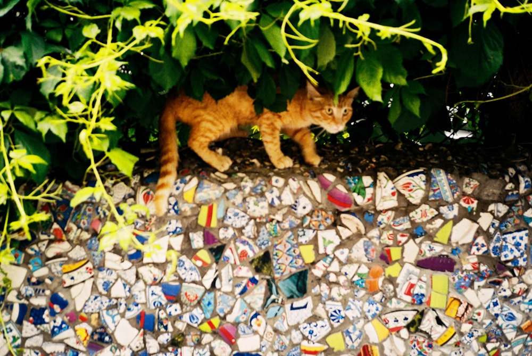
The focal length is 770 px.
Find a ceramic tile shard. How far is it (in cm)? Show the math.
Pixel: (412, 185)
Edges: (409, 171), (416, 204)
Apparent size = √((416 - 409)² + (204 - 171)²) = 34 px
Physical size ≈ 6.2 cm
Depth = focal length · physical size / apparent size = 770 · 6.2 / 34 = 140.4 cm
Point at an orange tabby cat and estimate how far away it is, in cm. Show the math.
Pixel: (239, 115)
Edges: (161, 146), (351, 107)
Apparent size = √((351 - 161)² + (146 - 107)²) = 194 px
Physical size ≈ 36.4 cm
Depth = focal length · physical size / apparent size = 770 · 36.4 / 194 = 144.5 cm
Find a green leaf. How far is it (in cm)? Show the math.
Pixel: (476, 54)
Edges: (465, 86), (490, 21)
Apparent size = √((490 - 465)² + (86 - 21)²) = 70 px
Physical size ≈ 11.3 cm
Depth = focal length · physical size / apparent size = 770 · 11.3 / 70 = 124.3 cm
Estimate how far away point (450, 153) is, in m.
1.53
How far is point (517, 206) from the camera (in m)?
1.48
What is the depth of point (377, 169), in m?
1.46
